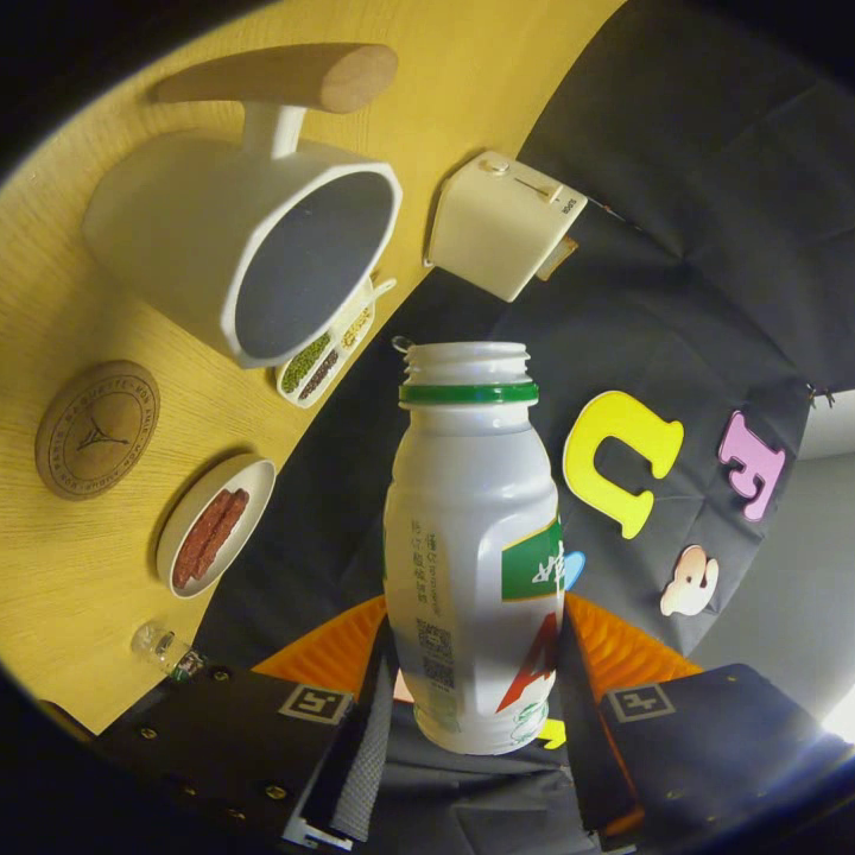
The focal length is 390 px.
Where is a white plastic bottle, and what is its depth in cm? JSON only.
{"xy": [470, 506], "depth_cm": 9.1}
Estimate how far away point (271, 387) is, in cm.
38.9
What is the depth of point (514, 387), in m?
0.096
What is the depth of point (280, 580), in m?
0.659
